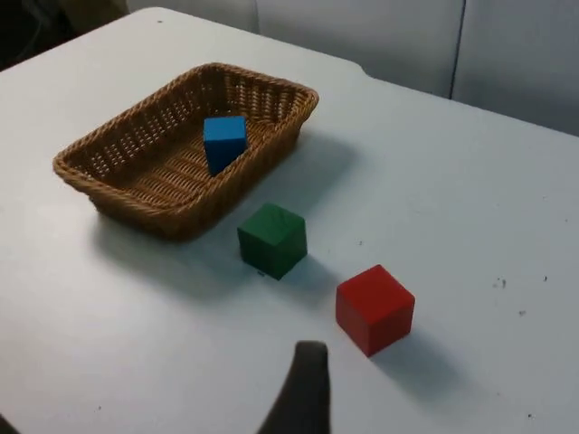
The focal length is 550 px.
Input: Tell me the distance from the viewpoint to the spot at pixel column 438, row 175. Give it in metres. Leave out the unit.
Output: 0.669
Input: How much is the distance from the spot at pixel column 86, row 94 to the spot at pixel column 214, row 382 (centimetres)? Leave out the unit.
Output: 56.9
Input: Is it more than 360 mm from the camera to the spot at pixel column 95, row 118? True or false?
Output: True
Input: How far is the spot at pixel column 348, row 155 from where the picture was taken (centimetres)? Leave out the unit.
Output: 71.0
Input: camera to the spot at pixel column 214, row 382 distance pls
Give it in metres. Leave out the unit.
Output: 0.471
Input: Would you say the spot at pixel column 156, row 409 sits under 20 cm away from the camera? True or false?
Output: False
